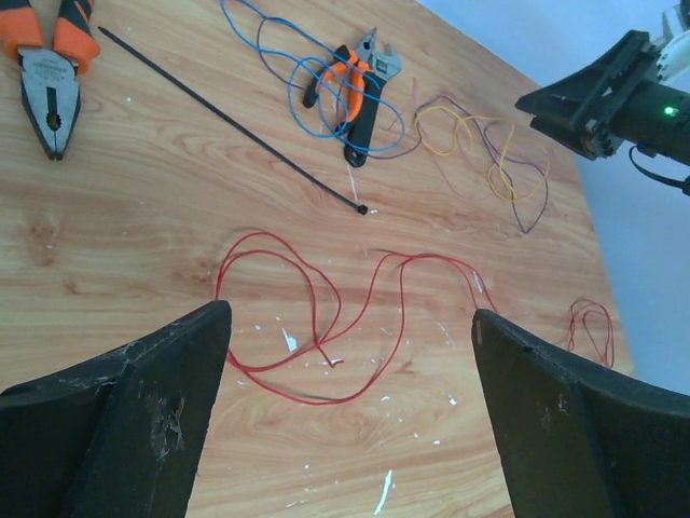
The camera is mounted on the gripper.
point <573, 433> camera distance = 0.081 meters.
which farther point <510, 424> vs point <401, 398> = Point <401, 398>.
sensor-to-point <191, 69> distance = 0.332 meters.
